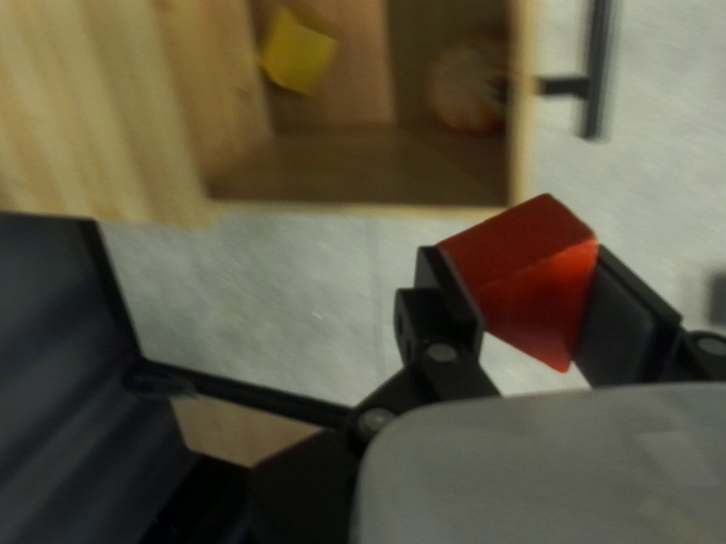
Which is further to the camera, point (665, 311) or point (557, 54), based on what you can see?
point (557, 54)

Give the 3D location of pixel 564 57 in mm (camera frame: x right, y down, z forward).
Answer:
(121, -130, 340)

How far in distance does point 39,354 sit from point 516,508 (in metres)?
0.720

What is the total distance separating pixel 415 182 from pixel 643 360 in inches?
6.79

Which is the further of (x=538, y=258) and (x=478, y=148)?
(x=478, y=148)

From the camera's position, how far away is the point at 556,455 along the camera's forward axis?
0.246 feet

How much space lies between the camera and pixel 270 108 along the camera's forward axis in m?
0.391

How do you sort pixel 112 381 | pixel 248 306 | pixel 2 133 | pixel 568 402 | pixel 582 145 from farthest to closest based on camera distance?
pixel 112 381
pixel 248 306
pixel 582 145
pixel 2 133
pixel 568 402

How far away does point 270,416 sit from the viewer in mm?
624

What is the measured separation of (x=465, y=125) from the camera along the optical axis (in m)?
0.343

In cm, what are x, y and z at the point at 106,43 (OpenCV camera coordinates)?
(-12.3, -11.0, 25.3)

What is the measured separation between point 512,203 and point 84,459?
0.721m

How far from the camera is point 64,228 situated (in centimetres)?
67.2

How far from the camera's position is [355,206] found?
0.880ft

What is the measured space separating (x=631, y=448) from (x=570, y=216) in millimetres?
82

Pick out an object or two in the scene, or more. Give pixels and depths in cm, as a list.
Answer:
- yellow block (300, 52): 36.4 cm
- red block (528, 267): 13.9 cm
- black drawer handle (595, 74): 26.8 cm

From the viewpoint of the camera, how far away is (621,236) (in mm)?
386

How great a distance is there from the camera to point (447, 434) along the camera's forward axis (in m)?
0.078
